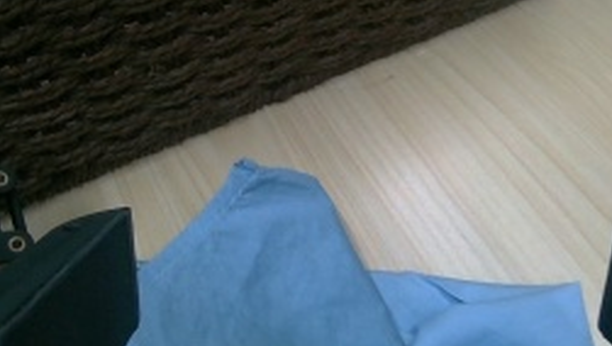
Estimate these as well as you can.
Say the depth of the cloth seen at (276,291).
(A) 59 centimetres
(B) 18 centimetres
(C) 32 centimetres
B

Say the depth of the spot at (464,64).
(A) 54 centimetres
(B) 28 centimetres
B

Say the depth of the basket wall seen at (167,35).
(A) 90 centimetres
(B) 44 centimetres
(C) 21 centimetres
(D) 10 centimetres
C

Say the depth of the spot at (569,69).
(A) 95 centimetres
(B) 28 centimetres
(C) 175 centimetres
(D) 51 centimetres
B

Say the depth of the spot at (215,144).
(A) 17 centimetres
(B) 26 centimetres
B

Say the depth of the spot at (474,259).
(A) 21 centimetres
(B) 13 centimetres
(C) 8 centimetres
(D) 35 centimetres
A

Would you say the spot at (444,261) lies more than 10 centimetres from where the camera is?
(A) Yes
(B) No
A

